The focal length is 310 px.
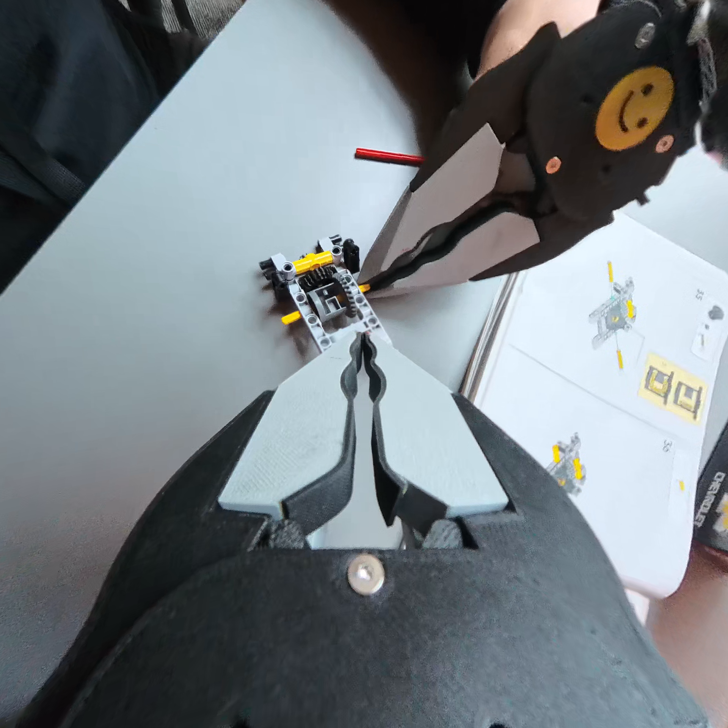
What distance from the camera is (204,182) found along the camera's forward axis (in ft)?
0.642

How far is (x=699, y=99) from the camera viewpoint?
4.63 inches

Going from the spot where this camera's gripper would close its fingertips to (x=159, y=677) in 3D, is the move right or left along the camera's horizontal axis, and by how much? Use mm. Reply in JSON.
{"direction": "left", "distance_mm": 26}

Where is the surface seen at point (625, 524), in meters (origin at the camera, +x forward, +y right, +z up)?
(0.215, 0.184, -0.113)

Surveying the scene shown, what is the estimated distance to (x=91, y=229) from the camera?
0.183 m

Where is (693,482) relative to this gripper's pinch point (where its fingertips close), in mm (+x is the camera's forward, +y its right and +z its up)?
(77, 248, -103)

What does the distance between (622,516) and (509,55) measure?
0.288 m

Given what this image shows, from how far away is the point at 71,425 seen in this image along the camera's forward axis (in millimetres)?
174

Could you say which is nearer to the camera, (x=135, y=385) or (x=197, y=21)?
(x=135, y=385)

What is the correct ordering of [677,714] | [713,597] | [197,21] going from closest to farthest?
[677,714], [713,597], [197,21]

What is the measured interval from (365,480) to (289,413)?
0.428 ft

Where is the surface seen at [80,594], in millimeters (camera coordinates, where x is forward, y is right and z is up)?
(169, -157, -127)

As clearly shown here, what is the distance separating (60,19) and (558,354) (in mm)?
370

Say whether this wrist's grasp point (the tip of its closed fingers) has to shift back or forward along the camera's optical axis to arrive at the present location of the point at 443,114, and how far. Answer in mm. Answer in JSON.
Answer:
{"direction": "forward", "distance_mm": 75}

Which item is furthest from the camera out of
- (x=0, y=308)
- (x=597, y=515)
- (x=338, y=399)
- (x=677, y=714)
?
(x=597, y=515)

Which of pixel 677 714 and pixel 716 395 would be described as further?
pixel 716 395

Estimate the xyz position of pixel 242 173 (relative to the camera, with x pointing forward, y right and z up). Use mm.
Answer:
(200, -80, 125)

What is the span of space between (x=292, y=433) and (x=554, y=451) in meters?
0.208

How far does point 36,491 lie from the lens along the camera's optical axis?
169mm

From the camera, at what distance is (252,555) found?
52mm

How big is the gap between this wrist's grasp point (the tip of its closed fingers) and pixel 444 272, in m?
0.065

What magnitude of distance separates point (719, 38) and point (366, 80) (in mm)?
208

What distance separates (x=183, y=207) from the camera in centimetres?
19.3

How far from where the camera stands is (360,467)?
0.200 meters

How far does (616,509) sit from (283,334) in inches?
10.31

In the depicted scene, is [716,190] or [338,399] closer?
[338,399]

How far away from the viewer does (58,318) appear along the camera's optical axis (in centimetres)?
17.7
